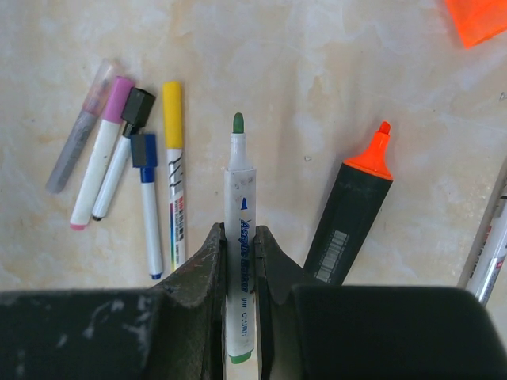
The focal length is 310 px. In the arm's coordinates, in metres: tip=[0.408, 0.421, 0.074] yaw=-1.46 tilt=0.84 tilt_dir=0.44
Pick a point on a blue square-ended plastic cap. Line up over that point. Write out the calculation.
Blue square-ended plastic cap: at (143, 144)
Spot straight below the gripper: (273, 218)
Error right in the picture ~ -0.084 m
Error up in the picture ~ 0.046 m
Picture right, in the arm's axes = (cos(yaw), sin(yaw)) = (cos(-1.46), sin(-1.46)) = (0.111, -0.994)
Picture up, in the arm's axes = (-sin(yaw), cos(yaw)) = (0.994, 0.111)
Move = error right * picture right + error up * picture up = -0.084 * (0.111, -0.994) + 0.046 * (0.994, 0.111) = (0.036, 0.089) m
New position = tip + move = (0.408, 0.421) + (0.036, 0.089) = (0.444, 0.510) m
Distance to move = sqrt(0.036**2 + 0.089**2) = 0.096 m
Lined up before moving (within 0.02 m)? 0.096 >= 0.02, so no
